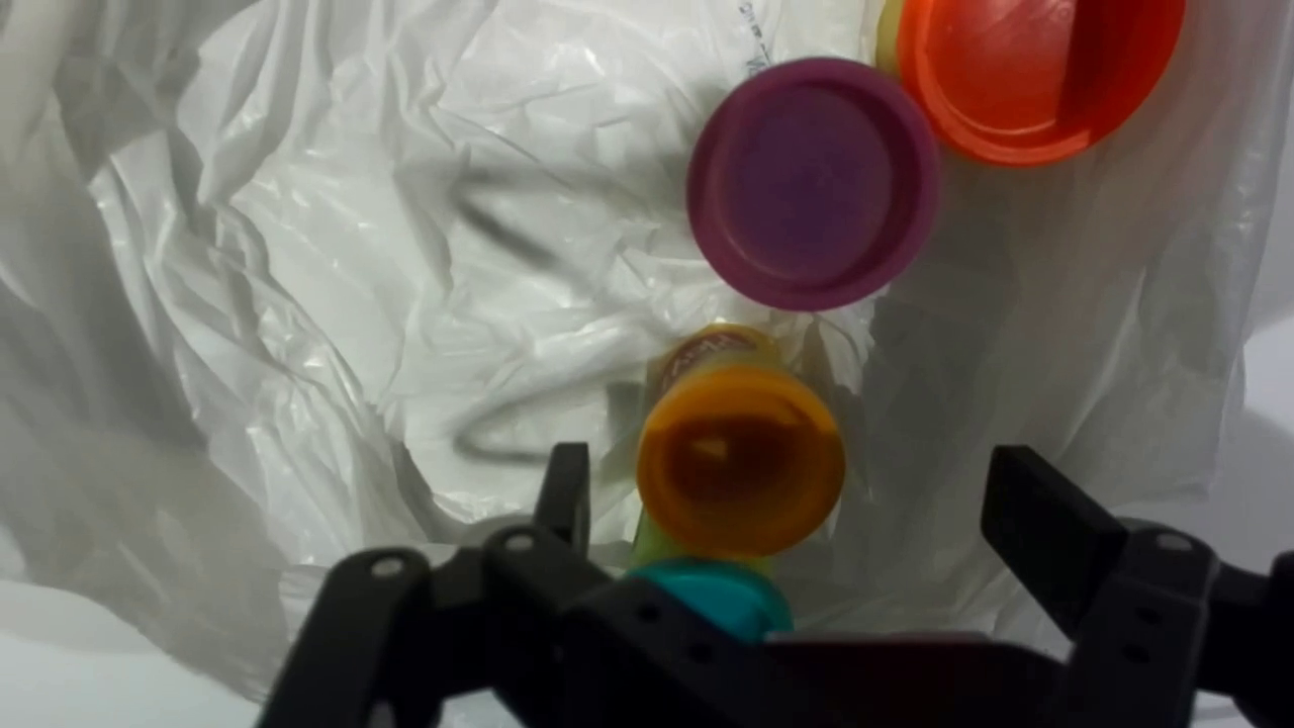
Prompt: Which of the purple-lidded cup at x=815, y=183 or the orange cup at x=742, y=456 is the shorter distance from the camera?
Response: the purple-lidded cup

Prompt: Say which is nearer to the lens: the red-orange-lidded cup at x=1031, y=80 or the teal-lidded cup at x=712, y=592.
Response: the red-orange-lidded cup

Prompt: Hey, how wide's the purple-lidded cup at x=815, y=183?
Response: ~5.0 cm

